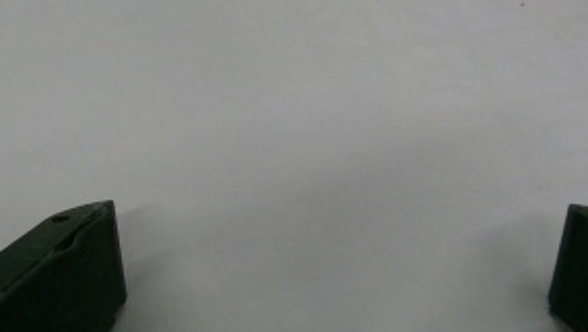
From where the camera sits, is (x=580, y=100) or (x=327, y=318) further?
(x=580, y=100)

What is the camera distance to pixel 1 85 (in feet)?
0.54

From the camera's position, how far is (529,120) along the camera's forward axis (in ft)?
0.58

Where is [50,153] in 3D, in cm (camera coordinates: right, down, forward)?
(-8.3, -0.4, 15.2)

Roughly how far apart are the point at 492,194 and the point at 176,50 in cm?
12.9

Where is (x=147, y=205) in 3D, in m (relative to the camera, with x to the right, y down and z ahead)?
(-0.048, 0.013, 0.145)

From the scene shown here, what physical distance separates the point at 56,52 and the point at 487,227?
0.17m

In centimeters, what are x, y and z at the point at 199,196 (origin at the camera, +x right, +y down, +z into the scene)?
(-3.2, 1.0, 14.8)

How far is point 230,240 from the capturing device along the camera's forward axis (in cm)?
14.1

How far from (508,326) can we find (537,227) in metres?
0.04

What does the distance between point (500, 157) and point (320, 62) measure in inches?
3.07

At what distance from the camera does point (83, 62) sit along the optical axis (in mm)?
171

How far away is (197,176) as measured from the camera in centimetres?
15.1

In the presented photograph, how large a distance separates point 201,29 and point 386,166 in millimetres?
92

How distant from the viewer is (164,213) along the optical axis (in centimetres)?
14.4

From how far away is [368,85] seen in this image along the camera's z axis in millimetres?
179

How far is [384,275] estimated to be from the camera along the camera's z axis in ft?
0.46

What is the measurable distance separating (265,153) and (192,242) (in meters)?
0.04

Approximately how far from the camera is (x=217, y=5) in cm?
19.6
